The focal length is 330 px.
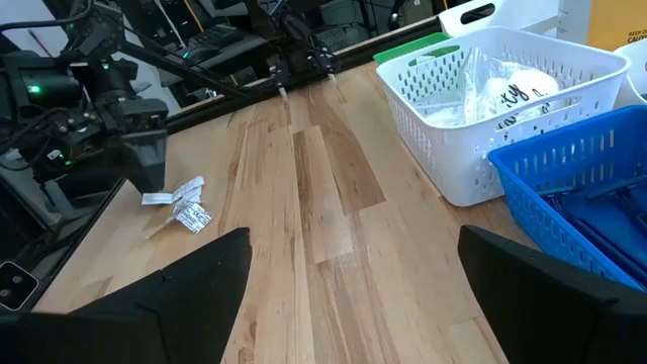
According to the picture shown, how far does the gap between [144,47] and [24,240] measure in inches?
89.08

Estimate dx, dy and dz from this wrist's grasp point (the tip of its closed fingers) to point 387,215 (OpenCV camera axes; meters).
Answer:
(0.043, 0.013, 0.195)

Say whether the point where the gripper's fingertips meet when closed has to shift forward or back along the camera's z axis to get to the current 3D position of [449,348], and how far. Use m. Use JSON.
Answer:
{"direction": "forward", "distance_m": 0.088}

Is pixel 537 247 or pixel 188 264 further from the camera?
pixel 537 247

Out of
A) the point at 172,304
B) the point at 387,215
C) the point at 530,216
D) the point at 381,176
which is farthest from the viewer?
the point at 381,176

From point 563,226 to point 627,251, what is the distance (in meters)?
0.07

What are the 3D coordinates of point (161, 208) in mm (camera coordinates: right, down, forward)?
(-236, 37, 454)

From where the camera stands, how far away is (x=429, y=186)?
0.32 meters

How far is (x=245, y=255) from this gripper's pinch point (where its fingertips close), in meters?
0.04

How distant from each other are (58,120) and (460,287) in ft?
1.54

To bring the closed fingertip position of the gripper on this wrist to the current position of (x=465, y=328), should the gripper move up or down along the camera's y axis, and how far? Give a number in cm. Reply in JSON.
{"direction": "down", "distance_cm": 7.3}

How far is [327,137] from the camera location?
18.62 inches

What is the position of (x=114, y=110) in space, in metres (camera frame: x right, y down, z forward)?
(-0.266, -0.089, 0.399)

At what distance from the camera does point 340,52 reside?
76.0 centimetres

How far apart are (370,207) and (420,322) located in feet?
0.42

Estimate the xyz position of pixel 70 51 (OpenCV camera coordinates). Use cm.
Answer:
(-33.6, -17.0, 41.7)

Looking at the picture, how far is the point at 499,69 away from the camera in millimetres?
269

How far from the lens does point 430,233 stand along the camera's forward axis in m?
0.27

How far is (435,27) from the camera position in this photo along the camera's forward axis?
0.70m

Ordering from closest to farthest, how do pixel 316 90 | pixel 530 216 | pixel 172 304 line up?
pixel 172 304 → pixel 530 216 → pixel 316 90

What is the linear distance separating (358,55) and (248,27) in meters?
0.67

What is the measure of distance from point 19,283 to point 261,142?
338 mm

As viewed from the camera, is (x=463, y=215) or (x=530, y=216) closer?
(x=530, y=216)

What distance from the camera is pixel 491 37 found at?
37.1 cm

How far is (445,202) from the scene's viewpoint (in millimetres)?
294

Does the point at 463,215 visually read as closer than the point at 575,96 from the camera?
No

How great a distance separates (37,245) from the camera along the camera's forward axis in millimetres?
2197
